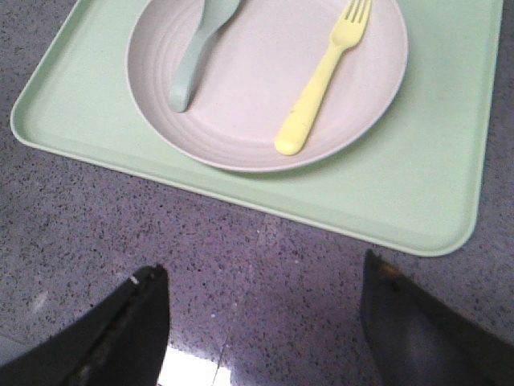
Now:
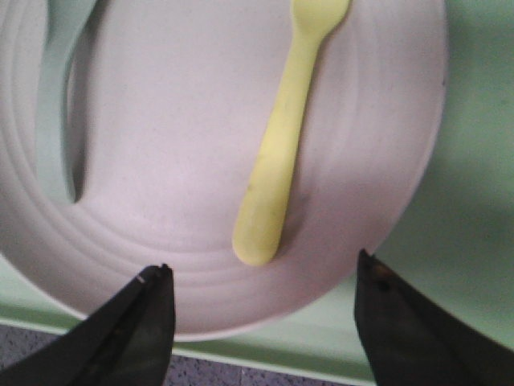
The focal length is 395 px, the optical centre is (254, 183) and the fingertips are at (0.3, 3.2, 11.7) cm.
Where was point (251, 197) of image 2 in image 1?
[292, 115]
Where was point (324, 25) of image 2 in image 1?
[346, 44]
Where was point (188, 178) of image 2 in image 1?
[253, 108]
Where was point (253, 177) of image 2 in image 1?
[295, 106]
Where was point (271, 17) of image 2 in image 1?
[318, 41]
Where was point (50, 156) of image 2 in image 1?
[181, 84]
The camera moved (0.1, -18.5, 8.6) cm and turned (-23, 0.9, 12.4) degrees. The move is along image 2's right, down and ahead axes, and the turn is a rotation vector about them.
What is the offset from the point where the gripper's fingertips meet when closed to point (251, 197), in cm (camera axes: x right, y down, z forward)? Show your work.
Match in image 1: (292, 115)
Lens distortion: small
With the camera's turn undone = (292, 115) rotated by (23, -0.9, -12.4) degrees = (254, -77)
Disparity in y = -77 - 197 = -274 px
Pixels from centre = -77 - 183 = -260 px
Depth = (focal length * move down - pixels from centre * move ahead) / disparity = (395 * (-18.5) - (-260) * 8.6) / (-274) = (-7307.5 - (-2236)) / (-274) = -5071.5 / (-274) = 18.5 cm
Right of the camera = (x - centre x) * depth / focal length = (251 - 254) * 18.5 / 395 = -0.1 cm
Down from the camera = (y - centre y) * depth / focal length = (197 - 183) * 18.5 / 395 = 0.7 cm
From the fingertips = (right, down, depth) - fingertips = (-0.1, 0.7, 18.5) - (0.3, 3.2, 11.7) = (-0.4, -2.5, 6.8) cm
Would the fingertips close on that exact spot? no
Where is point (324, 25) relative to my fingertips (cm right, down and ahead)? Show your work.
Match in image 1: (346, 44)
Lens distortion: small
With the camera's turn undone = (346, 44) rotated by (23, -0.9, -12.4) degrees = (303, -199)
Disparity in y = -199 - 25 = -224 px
Pixels from centre = -199 - 183 = -382 px
Depth = (focal length * move down - pixels from centre * move ahead) / disparity = (395 * (-18.5) - (-382) * 8.6) / (-224) = (-7307.5 - (-3285.2)) / (-224) = -4022.3 / (-224) = 18.0 cm
Right of the camera = (x - centre x) * depth / focal length = (324 - 254) * 18.0 / 395 = 3.2 cm
Down from the camera = (y - centre y) * depth / focal length = (25 - 183) * 18.0 / 395 = -7.2 cm
From the fingertips = (right, down, depth) - fingertips = (3.2, -7.2, 18.0) - (0.3, 3.2, 11.7) = (2.9, -10.4, 6.3) cm
Would the fingertips close on that exact spot? no
